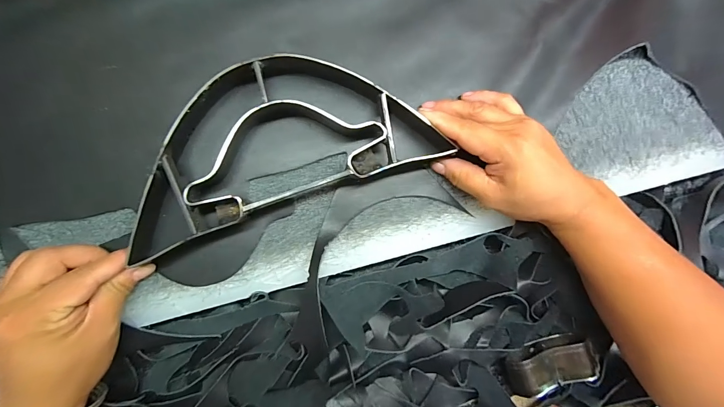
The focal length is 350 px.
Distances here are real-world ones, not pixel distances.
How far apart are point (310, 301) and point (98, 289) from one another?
6.03 inches

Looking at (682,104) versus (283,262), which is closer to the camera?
(283,262)

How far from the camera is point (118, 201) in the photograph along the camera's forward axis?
0.291 m

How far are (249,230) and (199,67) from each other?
0.469ft

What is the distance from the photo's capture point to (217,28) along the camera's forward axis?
0.292 m

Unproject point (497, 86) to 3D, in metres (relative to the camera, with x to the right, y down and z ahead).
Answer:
(0.127, -0.110, 0.323)

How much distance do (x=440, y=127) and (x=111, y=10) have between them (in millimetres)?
287

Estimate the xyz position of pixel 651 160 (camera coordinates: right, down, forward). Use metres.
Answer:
(0.288, -0.043, 0.343)

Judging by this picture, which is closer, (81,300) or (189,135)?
(81,300)

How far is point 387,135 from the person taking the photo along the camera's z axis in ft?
0.921

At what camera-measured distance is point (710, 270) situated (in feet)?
1.106

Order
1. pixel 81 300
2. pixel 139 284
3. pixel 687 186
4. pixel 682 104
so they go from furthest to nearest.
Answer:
pixel 687 186
pixel 682 104
pixel 139 284
pixel 81 300

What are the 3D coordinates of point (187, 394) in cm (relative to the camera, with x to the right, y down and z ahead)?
(-15.1, 16.5, 30.4)

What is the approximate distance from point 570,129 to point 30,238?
477 mm

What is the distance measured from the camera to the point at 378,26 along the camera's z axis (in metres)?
0.309

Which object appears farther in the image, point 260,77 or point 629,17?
point 629,17

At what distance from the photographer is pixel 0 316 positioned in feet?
0.718

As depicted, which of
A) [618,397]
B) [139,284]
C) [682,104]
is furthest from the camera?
[682,104]

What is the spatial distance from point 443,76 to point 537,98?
0.302ft

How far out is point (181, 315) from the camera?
290 mm

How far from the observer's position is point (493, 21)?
324 millimetres

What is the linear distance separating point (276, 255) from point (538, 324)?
0.255 meters

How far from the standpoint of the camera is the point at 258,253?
29.7 centimetres
